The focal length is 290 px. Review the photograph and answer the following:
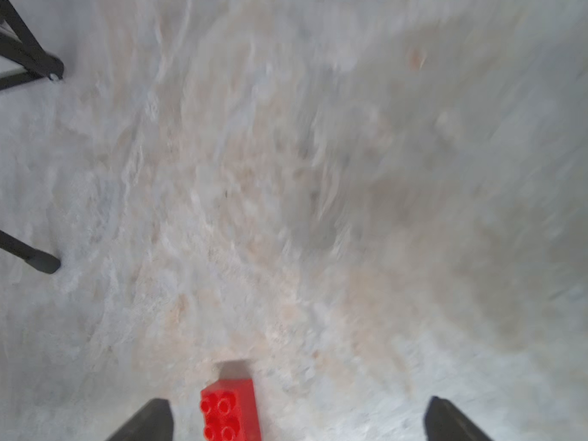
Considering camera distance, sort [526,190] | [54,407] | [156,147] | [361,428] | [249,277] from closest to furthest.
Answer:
1. [526,190]
2. [361,428]
3. [249,277]
4. [156,147]
5. [54,407]

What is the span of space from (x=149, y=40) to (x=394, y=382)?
312mm

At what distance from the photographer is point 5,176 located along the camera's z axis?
0.38m

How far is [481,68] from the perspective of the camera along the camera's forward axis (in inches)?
5.87

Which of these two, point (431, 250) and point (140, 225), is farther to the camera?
point (140, 225)

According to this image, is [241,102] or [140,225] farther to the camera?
[140,225]

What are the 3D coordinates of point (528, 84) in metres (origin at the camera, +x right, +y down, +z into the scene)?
(0.111, -0.059, 0.140)

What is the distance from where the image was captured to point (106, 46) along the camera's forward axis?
290 mm

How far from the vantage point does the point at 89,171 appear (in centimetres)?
29.6

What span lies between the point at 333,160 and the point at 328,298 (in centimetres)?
8.0

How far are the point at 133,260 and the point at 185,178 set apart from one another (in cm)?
9.1

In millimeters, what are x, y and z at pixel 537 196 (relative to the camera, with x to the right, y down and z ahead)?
(114, -10, 135)

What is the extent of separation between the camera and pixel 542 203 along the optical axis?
0.13m

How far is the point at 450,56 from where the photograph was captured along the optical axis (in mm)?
156

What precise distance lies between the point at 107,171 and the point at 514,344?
33.6cm

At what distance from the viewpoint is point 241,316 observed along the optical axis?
0.20 metres

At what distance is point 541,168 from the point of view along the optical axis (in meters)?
0.14

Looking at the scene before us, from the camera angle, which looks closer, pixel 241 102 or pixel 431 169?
pixel 431 169

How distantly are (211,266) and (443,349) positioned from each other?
0.535 feet

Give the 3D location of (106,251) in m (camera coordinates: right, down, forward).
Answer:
(-0.181, 0.029, 0.278)

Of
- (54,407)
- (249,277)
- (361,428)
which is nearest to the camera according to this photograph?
(361,428)

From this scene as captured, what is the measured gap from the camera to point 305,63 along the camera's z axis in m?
0.19

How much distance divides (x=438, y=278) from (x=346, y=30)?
14.6 centimetres
